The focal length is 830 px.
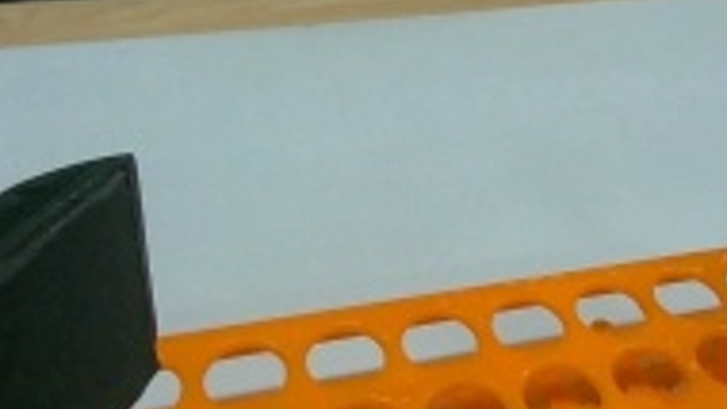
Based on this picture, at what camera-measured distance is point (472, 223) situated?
311mm

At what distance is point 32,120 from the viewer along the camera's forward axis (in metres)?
0.37

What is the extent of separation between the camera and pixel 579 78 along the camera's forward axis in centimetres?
39.7

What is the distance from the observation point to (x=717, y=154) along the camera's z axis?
1.136ft

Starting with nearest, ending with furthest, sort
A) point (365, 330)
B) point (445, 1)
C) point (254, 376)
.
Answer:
point (365, 330)
point (254, 376)
point (445, 1)

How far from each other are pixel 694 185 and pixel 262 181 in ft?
0.57

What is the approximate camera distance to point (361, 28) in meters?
0.44

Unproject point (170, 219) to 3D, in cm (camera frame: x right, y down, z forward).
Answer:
(-6.9, 0.5, 31.5)

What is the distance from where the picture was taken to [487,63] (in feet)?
1.34

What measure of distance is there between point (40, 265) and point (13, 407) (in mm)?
11

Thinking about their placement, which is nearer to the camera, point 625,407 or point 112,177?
point 112,177

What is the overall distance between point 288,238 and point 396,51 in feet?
0.49

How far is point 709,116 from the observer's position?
0.37 meters

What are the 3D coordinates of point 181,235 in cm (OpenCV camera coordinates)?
(-6.3, 1.0, 30.7)

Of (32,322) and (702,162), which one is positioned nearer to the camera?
(32,322)

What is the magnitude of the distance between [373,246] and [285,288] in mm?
36

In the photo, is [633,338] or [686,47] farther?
[686,47]

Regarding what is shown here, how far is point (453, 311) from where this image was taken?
20.8 cm

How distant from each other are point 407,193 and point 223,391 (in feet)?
0.36

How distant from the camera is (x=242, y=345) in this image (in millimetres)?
202

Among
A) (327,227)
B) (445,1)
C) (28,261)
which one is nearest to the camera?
(28,261)

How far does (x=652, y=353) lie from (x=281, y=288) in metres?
0.13

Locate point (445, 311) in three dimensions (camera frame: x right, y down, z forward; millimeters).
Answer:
(21, 27, 209)
